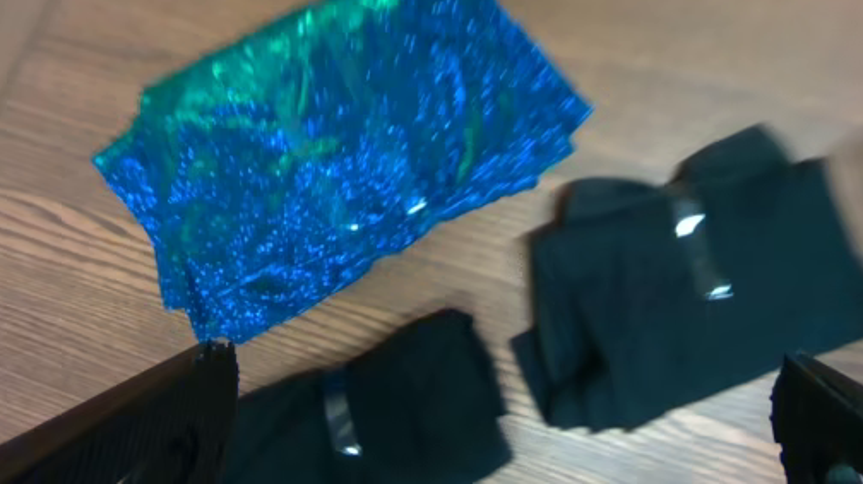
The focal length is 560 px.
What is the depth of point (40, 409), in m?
0.347
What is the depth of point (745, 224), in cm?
32.8
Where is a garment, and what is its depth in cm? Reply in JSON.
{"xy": [634, 346], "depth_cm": 31.1}
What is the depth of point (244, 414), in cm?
32.4
